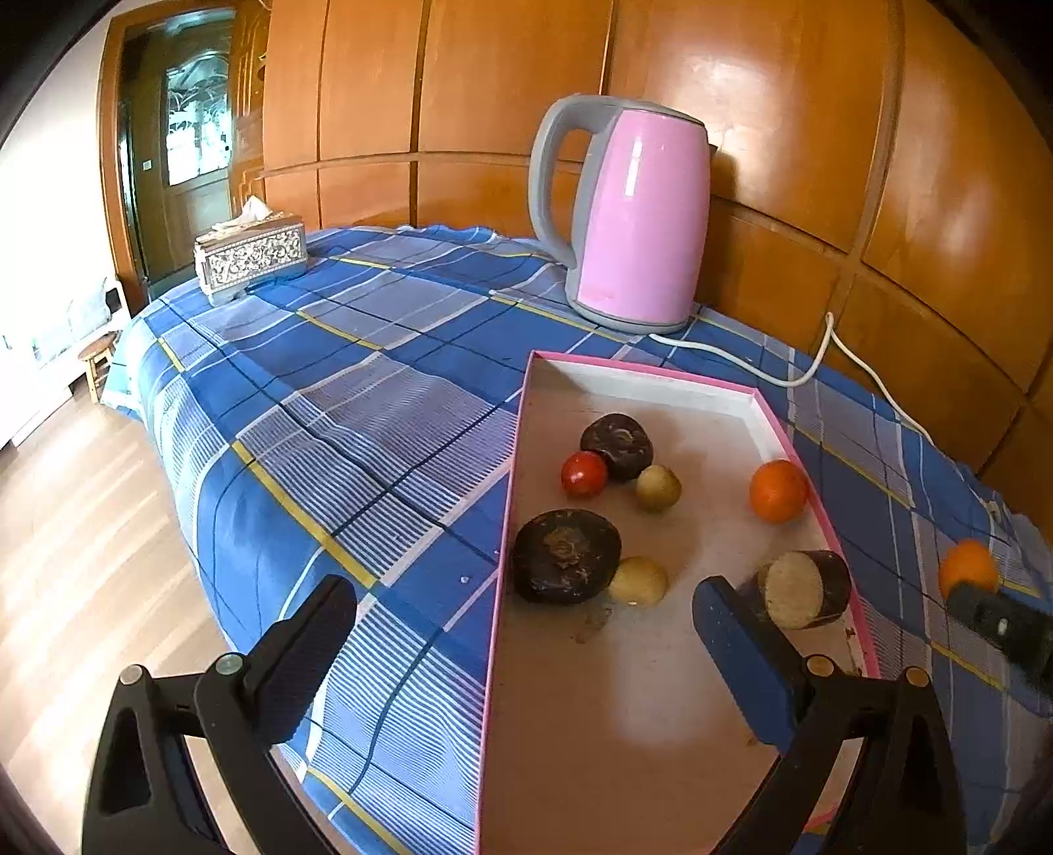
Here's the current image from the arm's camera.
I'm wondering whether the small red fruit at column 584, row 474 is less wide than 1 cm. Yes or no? No
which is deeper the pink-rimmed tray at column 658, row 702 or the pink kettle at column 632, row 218 The pink kettle
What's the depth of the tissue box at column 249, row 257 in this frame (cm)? 42.2 cm
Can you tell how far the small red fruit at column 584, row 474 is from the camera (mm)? 214 mm
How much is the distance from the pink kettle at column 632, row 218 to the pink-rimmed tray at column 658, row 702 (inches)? 14.9 in
